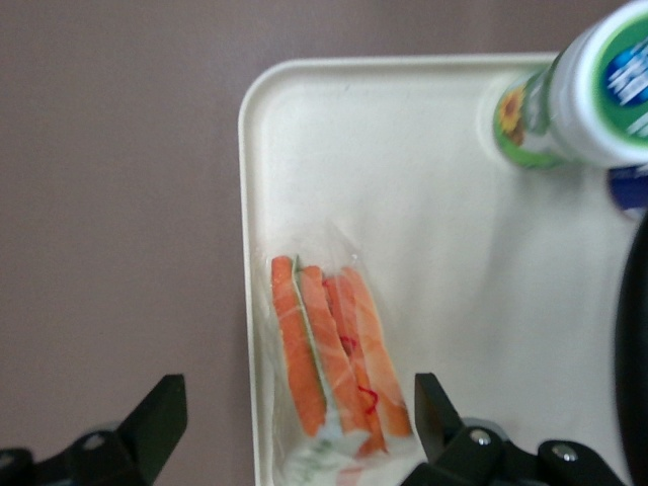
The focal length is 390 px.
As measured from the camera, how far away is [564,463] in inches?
3.37

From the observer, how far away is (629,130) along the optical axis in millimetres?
131

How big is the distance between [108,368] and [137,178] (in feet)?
0.400

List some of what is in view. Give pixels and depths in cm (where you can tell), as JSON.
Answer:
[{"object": "green label", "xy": [616, 115], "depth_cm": 13.0}, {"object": "clear wrap", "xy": [329, 344]}]

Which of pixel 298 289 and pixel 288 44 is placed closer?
pixel 298 289

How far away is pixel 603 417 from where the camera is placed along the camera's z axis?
234 mm

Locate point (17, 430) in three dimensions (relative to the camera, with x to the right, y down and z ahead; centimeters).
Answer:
(-20.5, 12.4, 25.5)

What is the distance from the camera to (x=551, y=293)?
8.82 inches

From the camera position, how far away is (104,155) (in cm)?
22.6

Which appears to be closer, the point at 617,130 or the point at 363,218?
the point at 617,130

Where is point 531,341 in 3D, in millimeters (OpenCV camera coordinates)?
(120, 58, 229)

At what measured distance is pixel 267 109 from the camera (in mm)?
216

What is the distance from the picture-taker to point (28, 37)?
218 millimetres

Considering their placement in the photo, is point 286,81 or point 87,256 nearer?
point 286,81

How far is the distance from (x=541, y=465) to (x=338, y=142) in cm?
17.2

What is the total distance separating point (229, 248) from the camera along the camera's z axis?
23.1 cm

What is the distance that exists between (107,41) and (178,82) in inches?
1.80

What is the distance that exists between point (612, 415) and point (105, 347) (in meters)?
0.314
